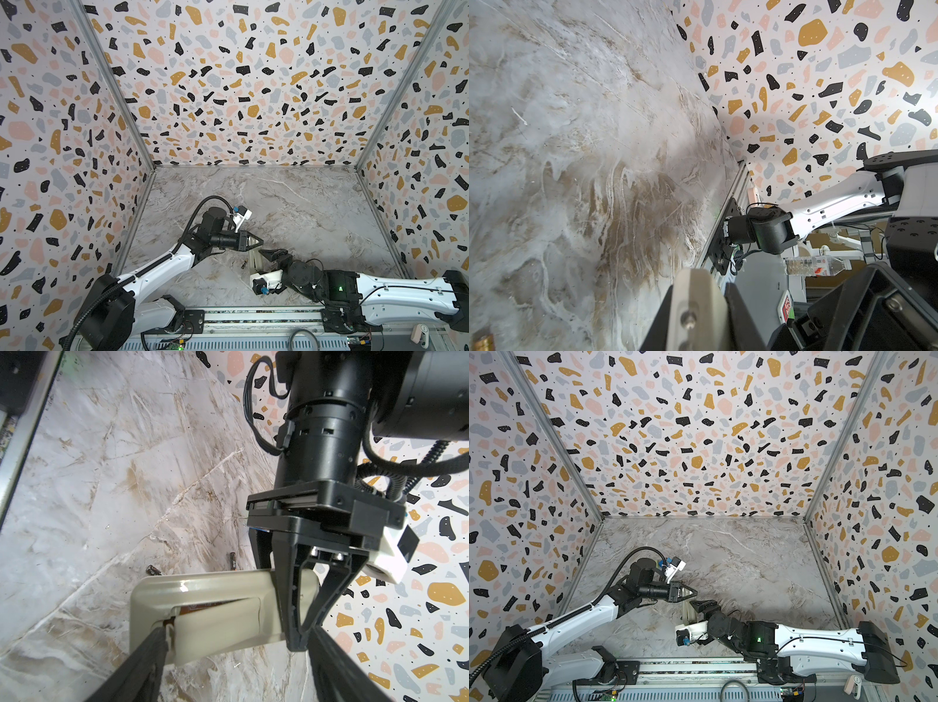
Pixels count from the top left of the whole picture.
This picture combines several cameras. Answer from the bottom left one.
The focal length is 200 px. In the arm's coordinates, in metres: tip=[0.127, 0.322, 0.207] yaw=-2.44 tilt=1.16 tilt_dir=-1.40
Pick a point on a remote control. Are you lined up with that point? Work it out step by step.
Remote control: pixel (205, 587)
Going straight down, the gripper lands at: (200, 635)
Offset right in the picture ≈ -0.003 m
Offset up in the picture ≈ 0.023 m
Picture right, in the arm's axes = (cos(yaw), sin(yaw)) = (cos(-2.44), sin(-2.44)) = (-0.764, -0.645)
Picture up, in the arm's axes = (-sin(yaw), cos(yaw)) = (0.645, -0.764)
Move = offset right × picture right + offset up × picture up = -0.003 × (-0.764, -0.645) + 0.023 × (0.645, -0.764) = (0.017, -0.016) m
New position = tip + move = (0.127, 0.322) + (0.017, -0.016) = (0.144, 0.306) m
Distance to move = √(0.017² + (-0.016)²) = 0.023 m
Lined up (within 0.02 m)? 0.023 ≥ 0.02, so no
